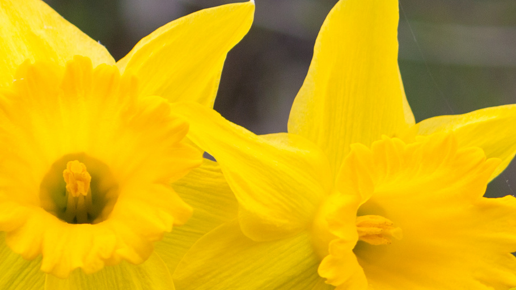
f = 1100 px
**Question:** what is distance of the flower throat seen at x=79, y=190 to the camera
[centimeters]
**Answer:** 22.2 cm

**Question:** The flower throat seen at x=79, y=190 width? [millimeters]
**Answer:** 15 mm

